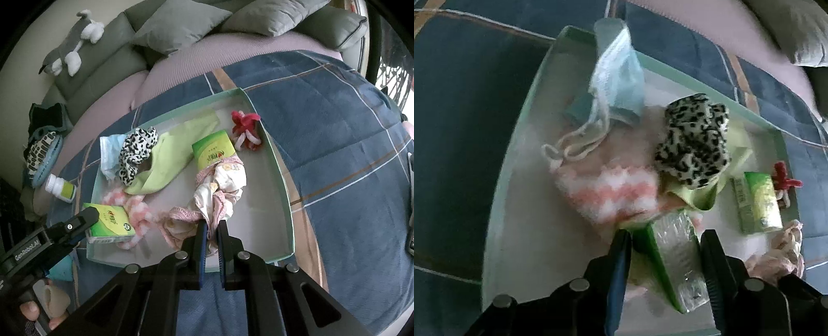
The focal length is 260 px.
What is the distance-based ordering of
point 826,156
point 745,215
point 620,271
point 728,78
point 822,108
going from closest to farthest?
point 620,271 < point 745,215 < point 728,78 < point 826,156 < point 822,108

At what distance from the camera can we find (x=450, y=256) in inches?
5.03

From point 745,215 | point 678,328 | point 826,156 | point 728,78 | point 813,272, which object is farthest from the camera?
point 826,156

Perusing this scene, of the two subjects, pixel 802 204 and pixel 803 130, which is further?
pixel 803 130

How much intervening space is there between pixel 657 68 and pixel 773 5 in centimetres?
59.8

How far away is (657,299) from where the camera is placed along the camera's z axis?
0.171 m

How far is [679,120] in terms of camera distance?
184 mm

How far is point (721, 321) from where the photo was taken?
68 mm

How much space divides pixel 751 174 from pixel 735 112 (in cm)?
8.3

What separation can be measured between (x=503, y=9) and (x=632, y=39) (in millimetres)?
155

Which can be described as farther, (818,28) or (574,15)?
(818,28)

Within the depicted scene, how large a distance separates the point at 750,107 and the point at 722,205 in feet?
0.603

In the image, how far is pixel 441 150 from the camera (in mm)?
149

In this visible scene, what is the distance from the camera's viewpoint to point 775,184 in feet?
0.840

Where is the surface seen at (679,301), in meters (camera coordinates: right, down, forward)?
(0.024, 0.058, 0.099)

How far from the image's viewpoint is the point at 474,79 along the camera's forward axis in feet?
0.583

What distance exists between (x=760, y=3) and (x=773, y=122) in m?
0.484

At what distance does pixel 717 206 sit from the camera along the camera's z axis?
228 millimetres

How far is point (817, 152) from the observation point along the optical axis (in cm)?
36.8

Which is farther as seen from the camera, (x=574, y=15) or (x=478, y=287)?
(x=574, y=15)

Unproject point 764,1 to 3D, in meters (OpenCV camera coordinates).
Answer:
(0.390, -0.490, 0.540)

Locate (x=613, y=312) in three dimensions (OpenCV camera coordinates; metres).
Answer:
(-0.004, 0.047, 0.075)

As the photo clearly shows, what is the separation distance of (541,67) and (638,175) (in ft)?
0.345
